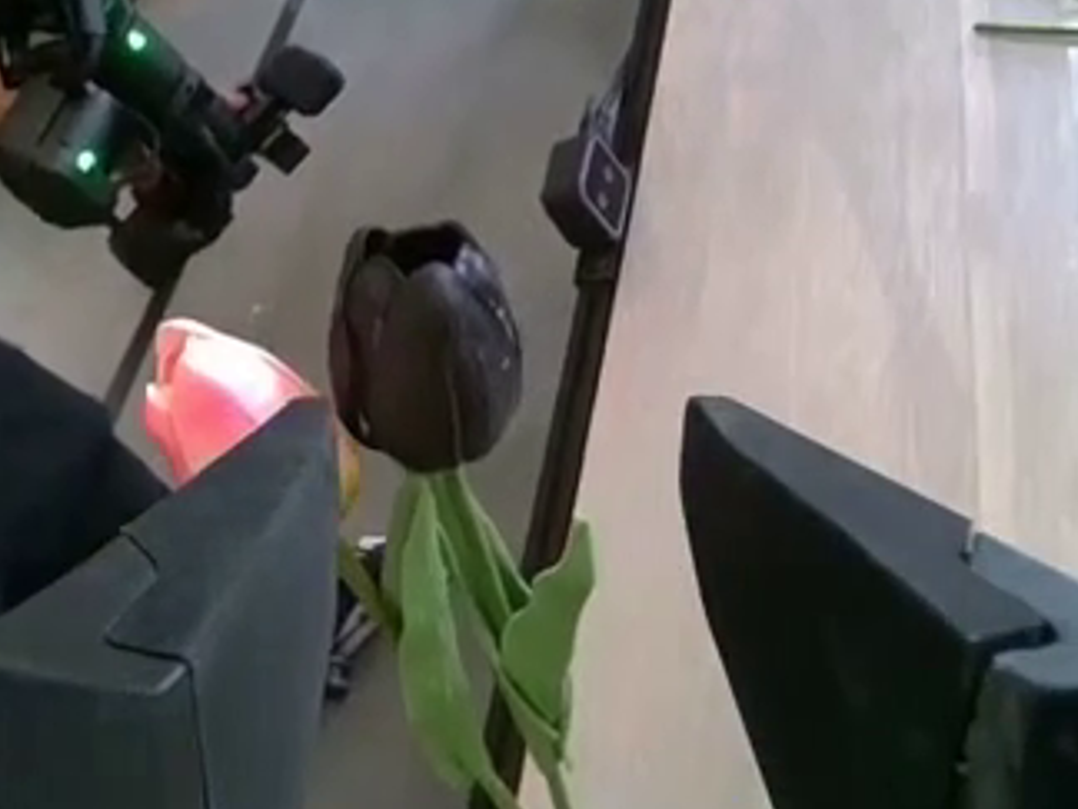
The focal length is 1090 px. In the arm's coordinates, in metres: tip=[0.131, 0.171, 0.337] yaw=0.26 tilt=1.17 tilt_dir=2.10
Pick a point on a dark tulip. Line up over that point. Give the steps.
Dark tulip: at (420, 344)
Spot straight below the gripper: below the picture
Error right in the picture ≈ -0.038 m
Error up in the picture ≈ 0.052 m
Picture right, in the arm's axes = (cos(yaw), sin(yaw)) = (cos(0.26), sin(0.26)) = (0.966, 0.257)
Picture up, in the arm's axes = (-sin(yaw), cos(yaw)) = (-0.257, 0.966)
Move = error right * picture right + error up * picture up = -0.038 * (0.966, 0.257) + 0.052 * (-0.257, 0.966) = (-0.050, 0.040) m
Target = tip + move = (0.131, 0.171) + (-0.050, 0.040) = (0.081, 0.211) m
Distance to move = sqrt((-0.050)^2 + 0.040^2) = 0.064 m
Lined up before moving (within 0.02 m)? 0.064 >= 0.02, so no
